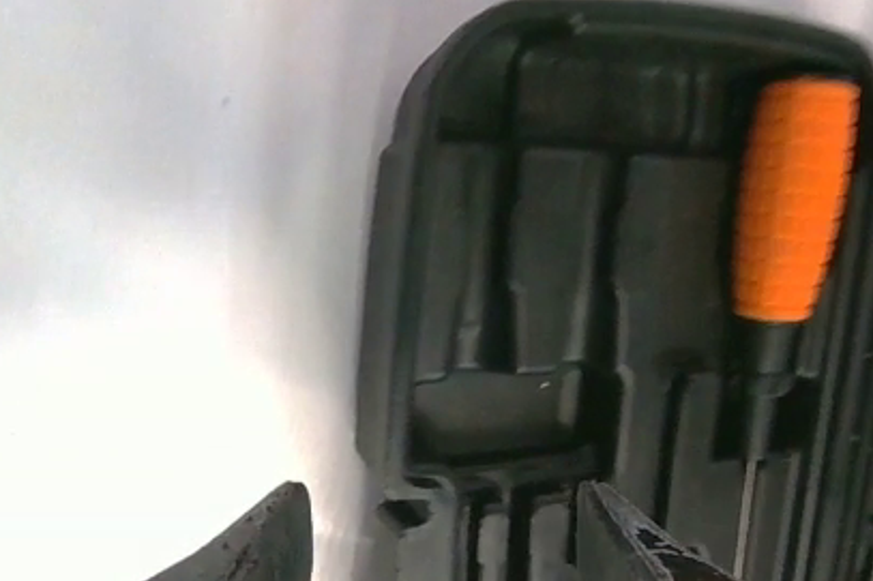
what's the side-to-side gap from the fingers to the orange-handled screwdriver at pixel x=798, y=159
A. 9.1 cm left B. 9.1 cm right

B.

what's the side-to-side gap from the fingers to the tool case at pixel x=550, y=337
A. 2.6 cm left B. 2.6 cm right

B.

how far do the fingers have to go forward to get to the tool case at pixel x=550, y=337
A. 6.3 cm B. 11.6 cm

A.

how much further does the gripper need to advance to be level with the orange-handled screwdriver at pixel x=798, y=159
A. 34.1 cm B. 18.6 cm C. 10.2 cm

C.

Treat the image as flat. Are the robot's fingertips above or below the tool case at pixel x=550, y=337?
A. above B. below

B.

